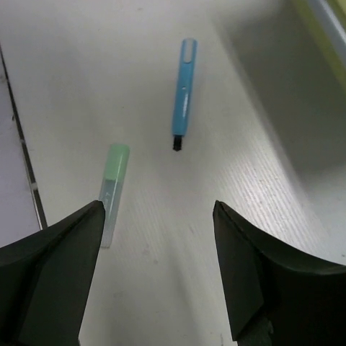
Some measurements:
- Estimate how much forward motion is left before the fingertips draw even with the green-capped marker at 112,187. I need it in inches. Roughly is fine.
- Around 5 in
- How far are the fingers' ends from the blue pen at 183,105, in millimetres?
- Around 210 mm
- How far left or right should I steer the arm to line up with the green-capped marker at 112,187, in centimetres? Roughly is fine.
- Left 6 cm
